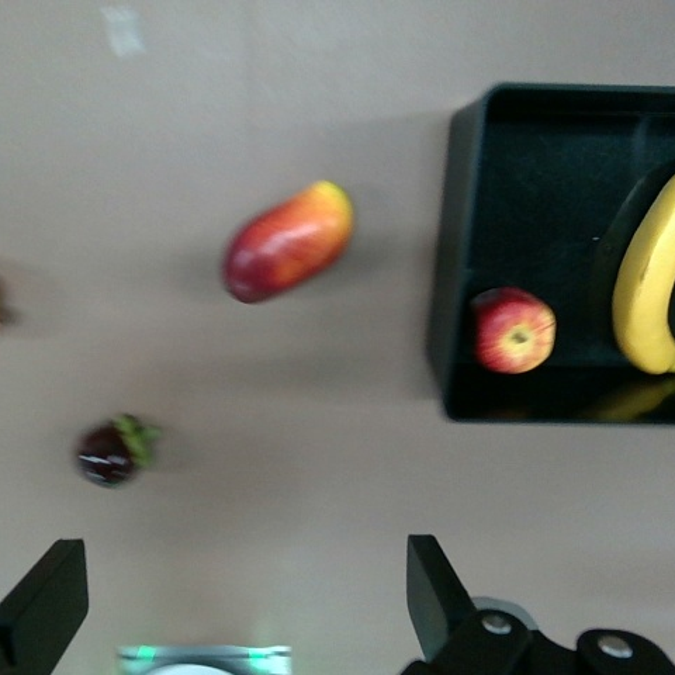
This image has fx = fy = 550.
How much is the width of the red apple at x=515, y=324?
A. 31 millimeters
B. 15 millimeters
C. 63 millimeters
C.
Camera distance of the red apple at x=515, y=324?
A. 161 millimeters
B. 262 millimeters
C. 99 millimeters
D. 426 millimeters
D.
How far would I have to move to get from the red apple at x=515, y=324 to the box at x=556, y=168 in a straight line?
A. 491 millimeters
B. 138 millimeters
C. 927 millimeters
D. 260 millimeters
B.
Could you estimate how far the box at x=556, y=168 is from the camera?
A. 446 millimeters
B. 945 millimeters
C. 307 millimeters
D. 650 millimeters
A.
